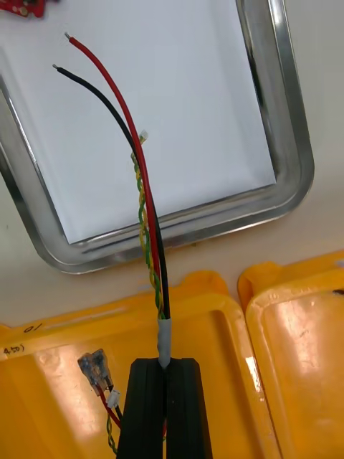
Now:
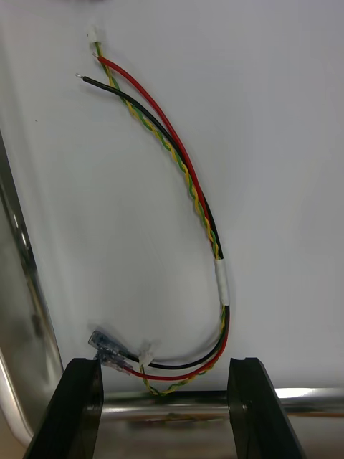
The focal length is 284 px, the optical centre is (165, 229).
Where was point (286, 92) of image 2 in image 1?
[132, 41]
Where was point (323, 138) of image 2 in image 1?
[156, 58]
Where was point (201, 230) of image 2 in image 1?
[113, 119]
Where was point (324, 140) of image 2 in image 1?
[157, 59]
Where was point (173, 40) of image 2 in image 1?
[76, 29]
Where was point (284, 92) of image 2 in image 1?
[132, 40]
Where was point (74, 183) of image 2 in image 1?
[46, 109]
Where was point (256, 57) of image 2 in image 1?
[115, 28]
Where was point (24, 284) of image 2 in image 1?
[30, 168]
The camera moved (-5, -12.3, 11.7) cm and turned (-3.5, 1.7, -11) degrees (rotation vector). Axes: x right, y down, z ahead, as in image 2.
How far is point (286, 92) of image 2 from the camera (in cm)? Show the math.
Match in image 1: (132, 41)
Lens distortion: small
With the camera's turn undone = (132, 41) rotated by (3.5, -1.7, 11) degrees = (162, 11)
Shift in x = 162 - 286 = -124 px
Pixels from centre = 162 - 165 = -3 px
Depth = (focal length × move right - pixels from centre × move ahead) / shift = (284 × (-5) - (-3) × 11.7) / (-124) = (-1420 - (-35.1)) / (-124) = -1384.9 / (-124) = 11.2 cm
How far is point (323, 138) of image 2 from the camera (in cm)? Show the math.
Match in image 1: (156, 58)
Lens distortion: small
With the camera's turn undone = (156, 58) rotated by (3.5, -1.7, 11) degrees = (183, 34)
Shift in x = 183 - 323 = -140 px
Pixels from centre = 183 - 165 = 18 px
Depth = (focal length × move right - pixels from centre × move ahead) / shift = (284 × (-5) - 18 × 11.7) / (-140) = (-1420 - 210.6) / (-140) = -1630.6 / (-140) = 11.6 cm
